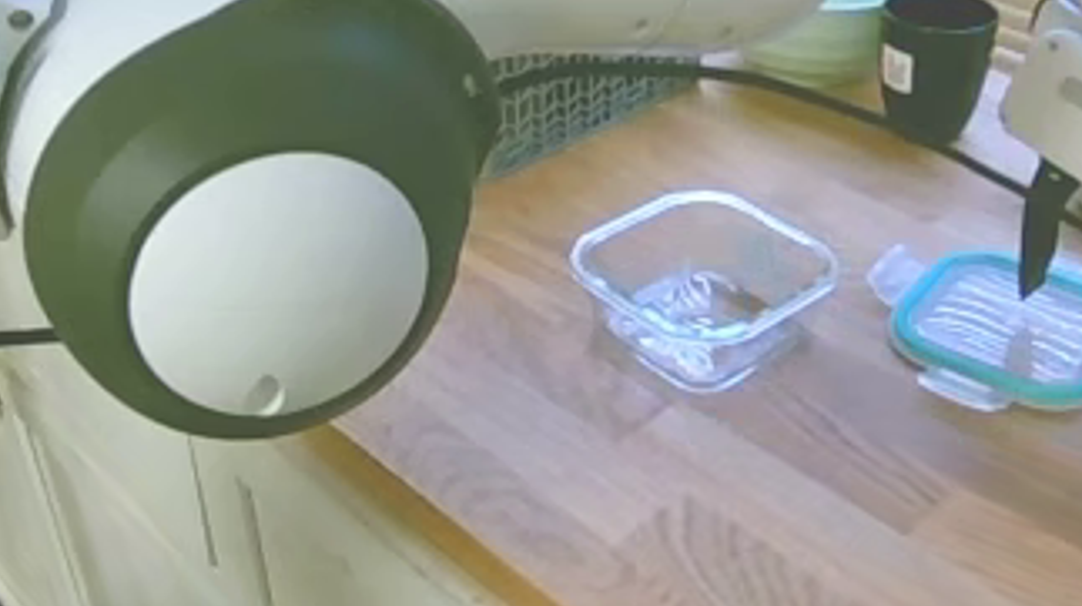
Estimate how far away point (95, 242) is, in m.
0.28
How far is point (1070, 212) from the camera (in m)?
0.71
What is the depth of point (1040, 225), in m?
0.73
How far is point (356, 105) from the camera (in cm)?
29.7
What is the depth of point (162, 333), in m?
0.29
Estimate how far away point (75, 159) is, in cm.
28.7
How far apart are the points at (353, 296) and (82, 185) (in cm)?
6.3
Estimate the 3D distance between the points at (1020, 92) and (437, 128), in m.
0.47
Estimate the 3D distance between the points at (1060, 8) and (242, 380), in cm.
51.4
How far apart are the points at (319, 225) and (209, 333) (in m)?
0.03
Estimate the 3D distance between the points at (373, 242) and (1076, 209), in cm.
51.4
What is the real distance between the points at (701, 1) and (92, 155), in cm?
17.3
